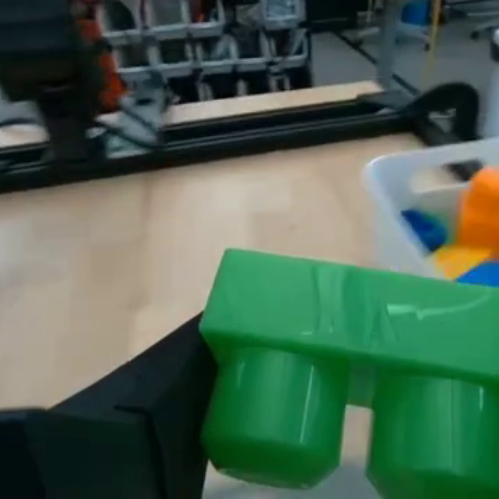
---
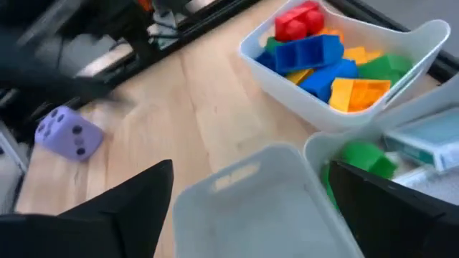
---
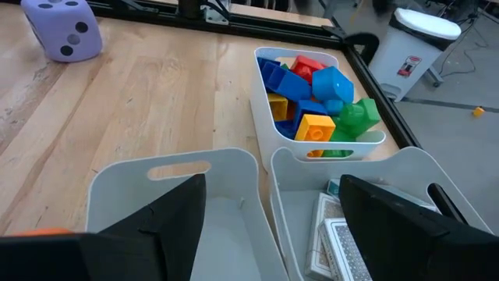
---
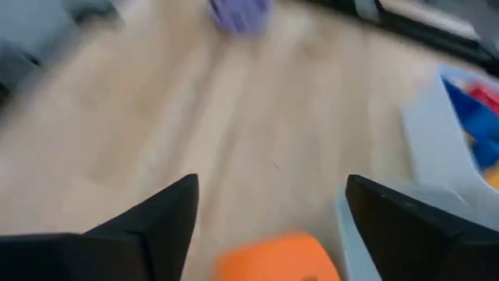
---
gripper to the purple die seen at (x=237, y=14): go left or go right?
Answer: Left
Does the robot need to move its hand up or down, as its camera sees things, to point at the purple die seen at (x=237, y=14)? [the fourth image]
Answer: Up
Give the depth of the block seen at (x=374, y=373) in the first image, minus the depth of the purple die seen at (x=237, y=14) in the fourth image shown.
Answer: -29.4 centimetres
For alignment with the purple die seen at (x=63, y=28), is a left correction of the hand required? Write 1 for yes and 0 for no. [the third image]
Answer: 1
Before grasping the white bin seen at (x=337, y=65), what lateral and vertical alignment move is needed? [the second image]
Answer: Right by 10.2 centimetres, up by 3.4 centimetres
